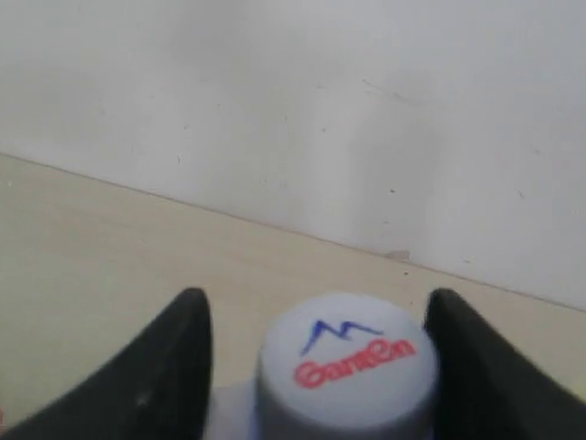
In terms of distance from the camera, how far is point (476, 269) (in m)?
0.485

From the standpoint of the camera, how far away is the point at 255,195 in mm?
547

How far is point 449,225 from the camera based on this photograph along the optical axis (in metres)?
0.476

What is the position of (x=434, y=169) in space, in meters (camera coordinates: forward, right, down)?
(0.457, 0.113, -0.040)

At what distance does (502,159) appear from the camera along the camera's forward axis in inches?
16.86

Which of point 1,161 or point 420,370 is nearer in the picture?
point 420,370

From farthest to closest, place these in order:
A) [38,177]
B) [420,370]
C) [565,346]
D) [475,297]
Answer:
[38,177]
[475,297]
[565,346]
[420,370]

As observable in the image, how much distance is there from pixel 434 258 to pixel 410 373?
0.410 m

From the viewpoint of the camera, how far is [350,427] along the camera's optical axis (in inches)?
3.73

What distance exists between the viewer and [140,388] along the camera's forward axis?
8.2 cm

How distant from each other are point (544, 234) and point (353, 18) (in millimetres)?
221

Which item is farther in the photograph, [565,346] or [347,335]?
[565,346]

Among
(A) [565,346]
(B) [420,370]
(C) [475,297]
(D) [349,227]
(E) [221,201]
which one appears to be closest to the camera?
(B) [420,370]

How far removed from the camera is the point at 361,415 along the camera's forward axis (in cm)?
9.6

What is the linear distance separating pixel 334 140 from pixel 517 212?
15.7cm

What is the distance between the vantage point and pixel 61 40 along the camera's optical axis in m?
0.548

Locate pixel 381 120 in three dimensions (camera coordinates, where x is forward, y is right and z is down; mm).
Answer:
(455, 70, -79)

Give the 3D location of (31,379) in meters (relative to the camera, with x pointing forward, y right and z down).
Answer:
(0.389, -0.164, 0.099)

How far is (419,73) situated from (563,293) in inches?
8.28

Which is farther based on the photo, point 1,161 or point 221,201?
point 1,161

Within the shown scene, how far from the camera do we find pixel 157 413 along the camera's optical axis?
3.37 inches

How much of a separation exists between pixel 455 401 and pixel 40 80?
1.916 ft

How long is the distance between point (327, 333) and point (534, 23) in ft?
1.113
